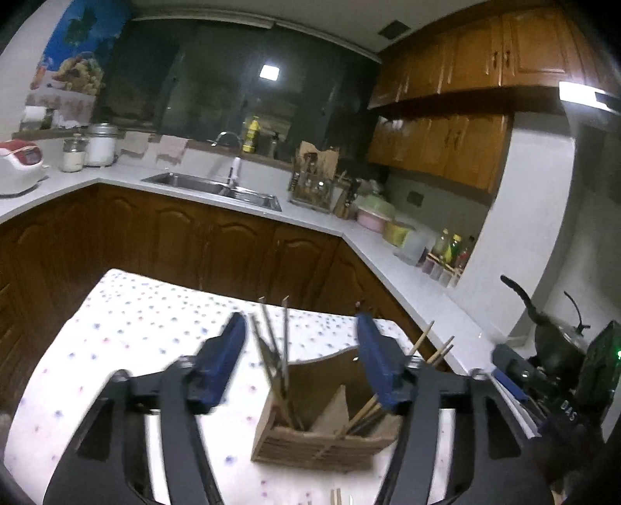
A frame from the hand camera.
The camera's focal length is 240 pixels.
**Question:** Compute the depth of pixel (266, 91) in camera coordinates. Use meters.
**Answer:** Roughly 1.525 m.

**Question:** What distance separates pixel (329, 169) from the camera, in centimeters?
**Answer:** About 154.1 cm.

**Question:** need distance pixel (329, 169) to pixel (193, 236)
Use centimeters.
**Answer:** 97.3 cm

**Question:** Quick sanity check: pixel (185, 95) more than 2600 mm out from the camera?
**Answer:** no

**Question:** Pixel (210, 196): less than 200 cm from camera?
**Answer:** yes

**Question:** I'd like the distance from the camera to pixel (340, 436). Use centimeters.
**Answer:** Pixel (340, 436) sits about 18.0 cm away.

